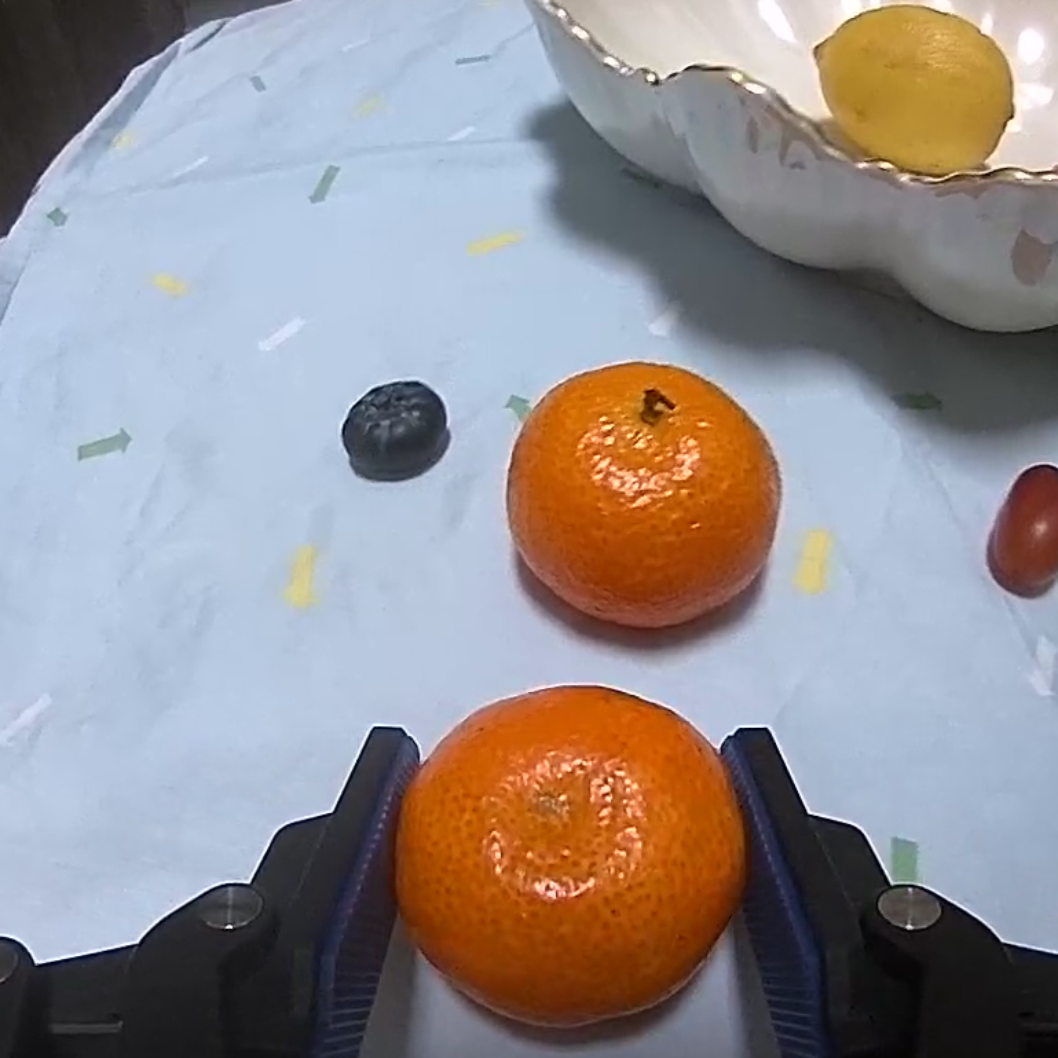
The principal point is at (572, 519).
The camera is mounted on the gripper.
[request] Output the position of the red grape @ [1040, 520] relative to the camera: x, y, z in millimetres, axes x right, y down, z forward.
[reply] (90, -3, 144)
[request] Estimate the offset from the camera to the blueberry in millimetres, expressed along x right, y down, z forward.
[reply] (-33, -21, 164)
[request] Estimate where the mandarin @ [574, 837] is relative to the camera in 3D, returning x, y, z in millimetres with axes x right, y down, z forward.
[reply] (1, 33, 89)
